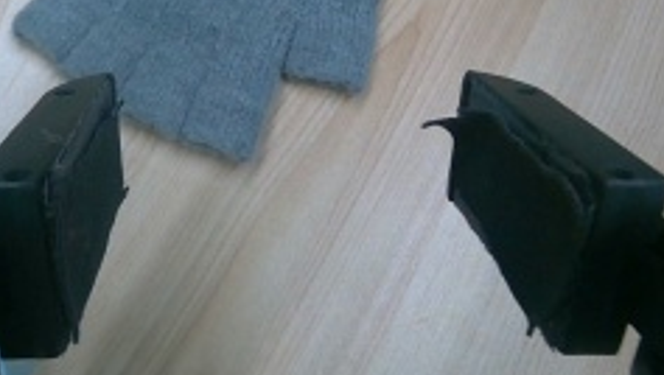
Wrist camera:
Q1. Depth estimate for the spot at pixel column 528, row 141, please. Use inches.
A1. approximately 3.5 inches

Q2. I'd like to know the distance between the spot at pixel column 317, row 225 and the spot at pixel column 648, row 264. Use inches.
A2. approximately 5.1 inches

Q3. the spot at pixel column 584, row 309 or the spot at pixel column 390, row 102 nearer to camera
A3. the spot at pixel column 584, row 309

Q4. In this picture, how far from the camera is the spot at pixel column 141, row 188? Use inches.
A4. approximately 7.6 inches

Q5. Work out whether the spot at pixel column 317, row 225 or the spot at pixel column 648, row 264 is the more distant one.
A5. the spot at pixel column 317, row 225

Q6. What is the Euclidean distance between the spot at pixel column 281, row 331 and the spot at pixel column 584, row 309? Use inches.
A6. approximately 4.8 inches

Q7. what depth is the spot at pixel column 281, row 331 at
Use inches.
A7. approximately 7.6 inches

